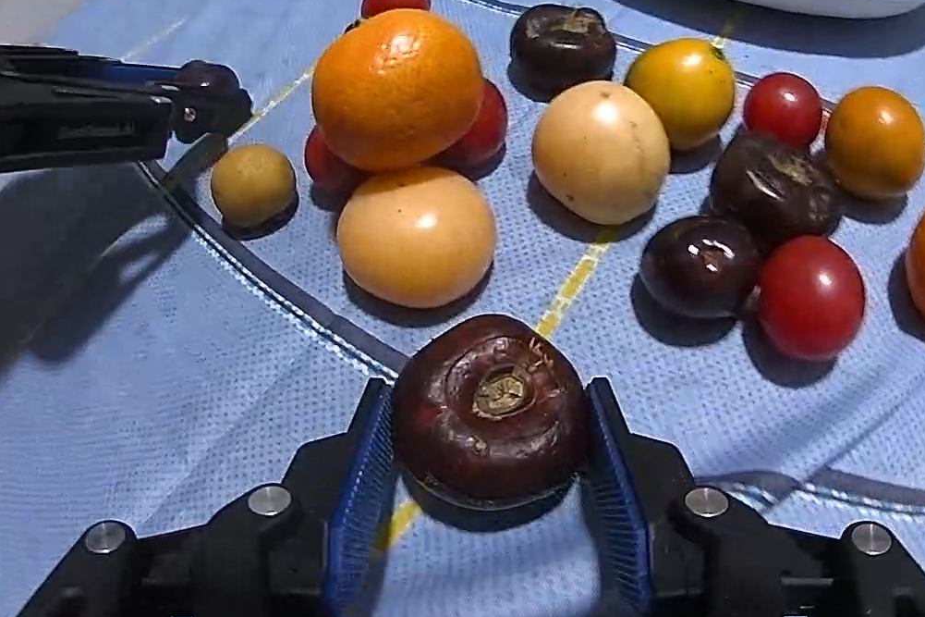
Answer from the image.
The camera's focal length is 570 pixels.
1. Does the red tomato seen at x=812, y=298 fall inside the right half of the frame?
(1) no
(2) yes
(2)
2. Measuring how far the red tomato seen at x=812, y=298 is from the dark fruit seen at x=489, y=406, with the tape's end hooked on the red tomato seen at x=812, y=298, which way does the tape run across the photo: right or left?
(1) right
(2) left
(2)
